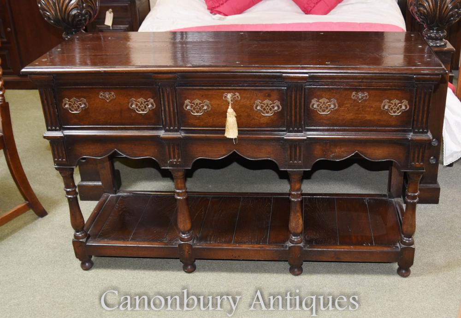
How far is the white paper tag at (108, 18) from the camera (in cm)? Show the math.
Opposite edges: (110, 8), (108, 27)
Physical size ≈ 12.7 cm
Size in pixels = √((110 - 108)² + (27 - 8)²) = 19 px
Focal length ≈ 570 px
Distance = focal length · physical size / size in pixels = 570 · 12.7 / 19 = 381.0 cm
